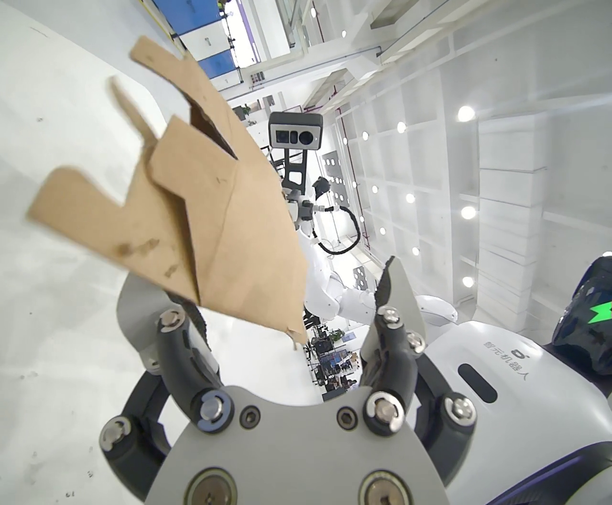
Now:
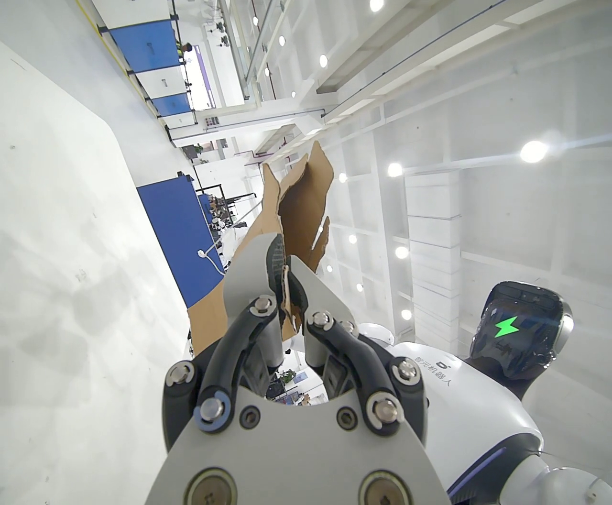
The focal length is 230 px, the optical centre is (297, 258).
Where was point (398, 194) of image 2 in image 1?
[469, 143]
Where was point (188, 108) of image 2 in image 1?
[233, 66]
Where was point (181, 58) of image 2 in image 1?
[222, 11]
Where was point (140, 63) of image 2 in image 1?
[183, 24]
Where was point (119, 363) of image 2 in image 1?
hidden
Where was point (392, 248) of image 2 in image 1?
[458, 208]
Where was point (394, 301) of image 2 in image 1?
[455, 268]
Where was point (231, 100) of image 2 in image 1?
[276, 50]
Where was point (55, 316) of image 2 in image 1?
[98, 289]
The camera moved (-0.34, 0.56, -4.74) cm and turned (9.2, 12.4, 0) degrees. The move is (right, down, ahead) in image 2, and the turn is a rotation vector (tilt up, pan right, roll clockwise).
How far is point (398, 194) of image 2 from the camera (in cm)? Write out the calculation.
Same point in image 1: (469, 143)
Lens distortion: too large to triangulate
Estimated depth: about 500.3 cm
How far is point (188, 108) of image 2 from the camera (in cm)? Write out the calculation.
Same point in image 1: (233, 66)
Lens distortion: too large to triangulate
Estimated depth: about 515.1 cm
